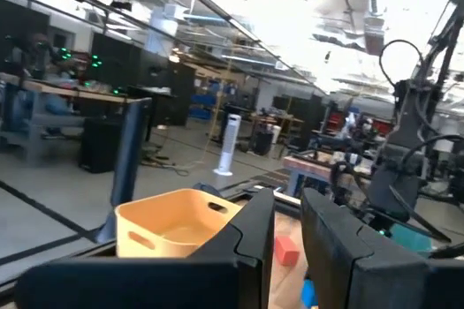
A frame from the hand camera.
1. What's the approach-axis offset to the red block located at [285, 250] from the fingertips (cm)? Answer in JSON.
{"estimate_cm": 33.8}
2. Is it an upward or downward move in the gripper's image to point at the red block located at [285, 250]? Answer in JSON.
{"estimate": "down"}
